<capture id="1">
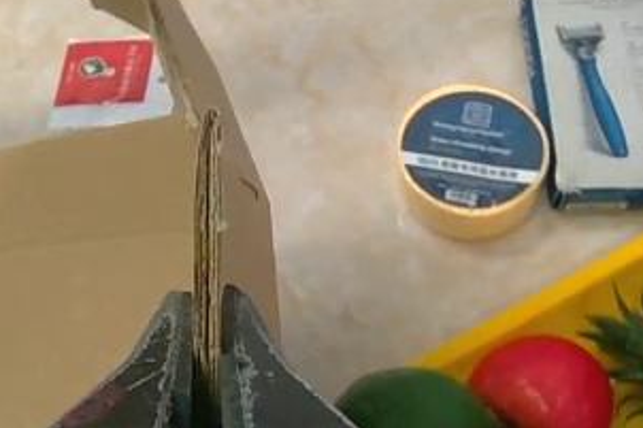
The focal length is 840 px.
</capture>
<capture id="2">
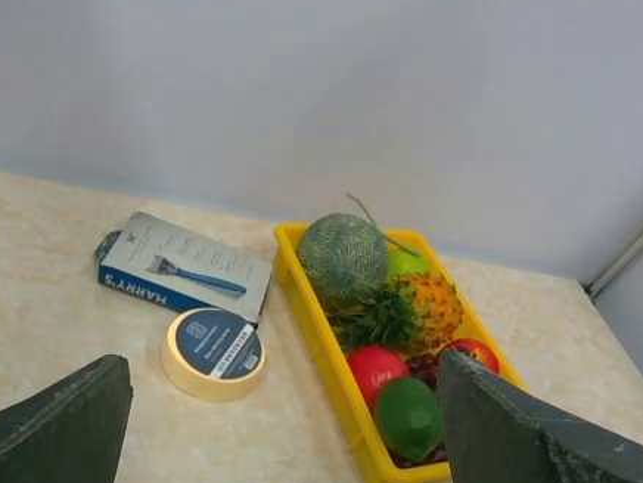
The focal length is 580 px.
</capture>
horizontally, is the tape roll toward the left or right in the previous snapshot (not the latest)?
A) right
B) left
A)
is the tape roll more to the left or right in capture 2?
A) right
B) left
B)
